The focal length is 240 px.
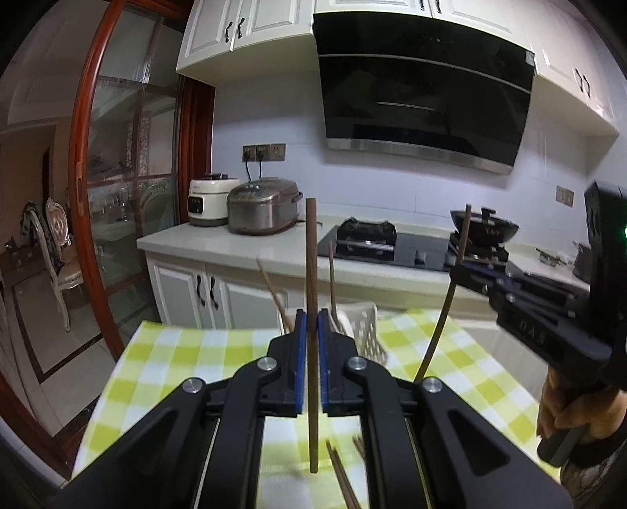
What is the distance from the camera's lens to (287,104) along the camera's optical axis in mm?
1084

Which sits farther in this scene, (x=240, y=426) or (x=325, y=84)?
(x=325, y=84)

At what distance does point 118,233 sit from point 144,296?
1.298 feet

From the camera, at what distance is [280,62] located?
87.0 cm

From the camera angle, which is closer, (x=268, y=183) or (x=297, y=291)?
(x=297, y=291)

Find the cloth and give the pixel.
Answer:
[290, 481]

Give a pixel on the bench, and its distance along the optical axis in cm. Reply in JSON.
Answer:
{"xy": [188, 360], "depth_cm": 40.3}

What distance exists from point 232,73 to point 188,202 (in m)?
0.740

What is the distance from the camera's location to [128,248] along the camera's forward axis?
3.166 feet

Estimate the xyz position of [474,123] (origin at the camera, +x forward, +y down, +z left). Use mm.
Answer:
(723, -558, -674)

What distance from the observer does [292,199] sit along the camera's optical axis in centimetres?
100.7

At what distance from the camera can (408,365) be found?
0.424m

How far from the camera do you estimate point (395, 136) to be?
2.951ft

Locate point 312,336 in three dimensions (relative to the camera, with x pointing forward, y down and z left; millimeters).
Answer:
(113, 38, 0)

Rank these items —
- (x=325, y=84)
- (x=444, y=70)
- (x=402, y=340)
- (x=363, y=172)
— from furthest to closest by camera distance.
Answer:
(x=363, y=172) > (x=325, y=84) > (x=444, y=70) > (x=402, y=340)

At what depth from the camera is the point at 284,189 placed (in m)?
0.943

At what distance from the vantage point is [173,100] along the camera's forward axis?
100.8cm

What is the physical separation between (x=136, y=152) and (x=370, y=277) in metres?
1.216

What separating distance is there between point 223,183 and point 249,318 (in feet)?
2.049
